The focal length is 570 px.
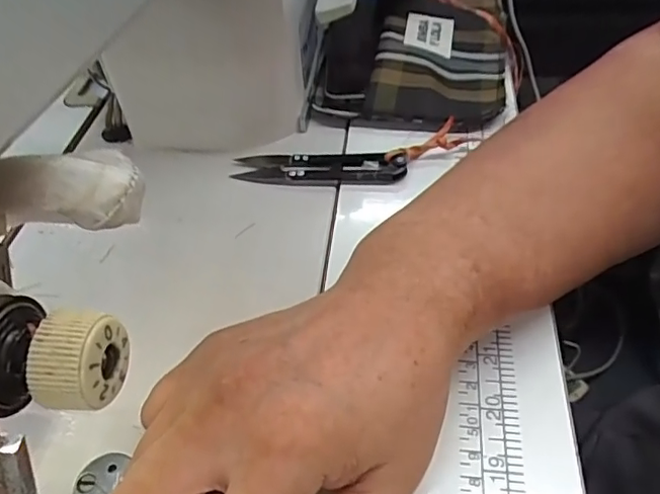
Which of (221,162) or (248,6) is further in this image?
(221,162)

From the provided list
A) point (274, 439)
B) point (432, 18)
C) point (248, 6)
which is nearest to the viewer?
point (274, 439)

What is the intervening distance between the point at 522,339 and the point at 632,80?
0.145 meters

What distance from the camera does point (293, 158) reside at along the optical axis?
341 millimetres

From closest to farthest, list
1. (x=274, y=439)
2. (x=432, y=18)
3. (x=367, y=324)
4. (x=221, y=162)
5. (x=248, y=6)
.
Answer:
(x=274, y=439)
(x=367, y=324)
(x=248, y=6)
(x=221, y=162)
(x=432, y=18)

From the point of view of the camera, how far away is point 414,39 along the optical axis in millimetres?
404

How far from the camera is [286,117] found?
1.173 ft

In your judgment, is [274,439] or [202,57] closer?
[274,439]

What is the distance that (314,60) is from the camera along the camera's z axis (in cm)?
38.5

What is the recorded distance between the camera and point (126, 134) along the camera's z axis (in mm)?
369

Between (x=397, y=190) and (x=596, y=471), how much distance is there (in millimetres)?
233

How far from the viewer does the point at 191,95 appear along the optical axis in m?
0.335

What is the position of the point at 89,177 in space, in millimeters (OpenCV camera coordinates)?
(-55, -16, 129)

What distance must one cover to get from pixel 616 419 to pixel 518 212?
0.229 m

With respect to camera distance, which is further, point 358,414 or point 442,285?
point 442,285

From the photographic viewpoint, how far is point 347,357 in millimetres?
189

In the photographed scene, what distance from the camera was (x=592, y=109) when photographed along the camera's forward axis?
0.892ft

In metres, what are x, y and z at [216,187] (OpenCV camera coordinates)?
(-0.068, -0.036, 0.340)

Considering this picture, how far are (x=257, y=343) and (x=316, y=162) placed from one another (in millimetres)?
165

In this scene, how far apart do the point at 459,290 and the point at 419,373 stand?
0.036 m

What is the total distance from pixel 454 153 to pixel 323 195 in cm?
8.2

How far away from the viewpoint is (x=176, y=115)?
0.345 m

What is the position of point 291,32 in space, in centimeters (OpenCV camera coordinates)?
(-2.3, -12.4, 32.8)
